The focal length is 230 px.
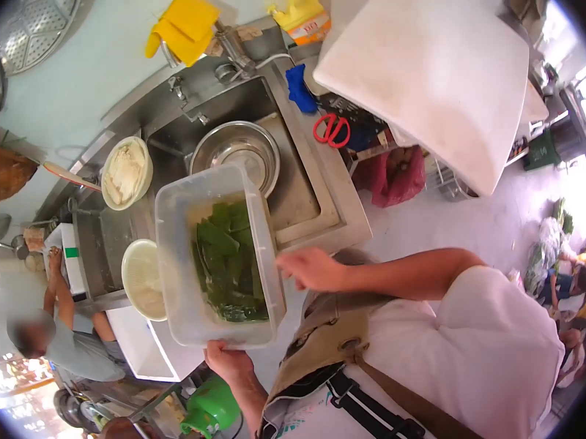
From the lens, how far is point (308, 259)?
0.367 metres

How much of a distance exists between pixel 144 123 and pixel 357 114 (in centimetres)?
74.4

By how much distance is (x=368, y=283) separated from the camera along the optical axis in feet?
1.098

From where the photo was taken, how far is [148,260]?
631 millimetres

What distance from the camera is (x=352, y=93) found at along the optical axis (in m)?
0.333

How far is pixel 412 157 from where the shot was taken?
1.039m

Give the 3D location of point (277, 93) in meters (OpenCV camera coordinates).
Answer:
(-0.043, -0.386, 0.615)

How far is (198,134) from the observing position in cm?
83.8

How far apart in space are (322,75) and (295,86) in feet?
0.807

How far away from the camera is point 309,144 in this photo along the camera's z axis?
58.1 centimetres

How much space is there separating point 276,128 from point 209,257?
1.920 feet

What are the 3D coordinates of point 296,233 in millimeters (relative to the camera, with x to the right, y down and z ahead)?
(9, 37, 600)

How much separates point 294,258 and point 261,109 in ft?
2.710

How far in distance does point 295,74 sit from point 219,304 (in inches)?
25.71

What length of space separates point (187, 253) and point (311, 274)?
345 mm

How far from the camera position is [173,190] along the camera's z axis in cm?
47.4

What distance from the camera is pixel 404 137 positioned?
33.6cm

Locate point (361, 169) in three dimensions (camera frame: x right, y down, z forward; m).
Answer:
(0.387, -0.282, 1.216)
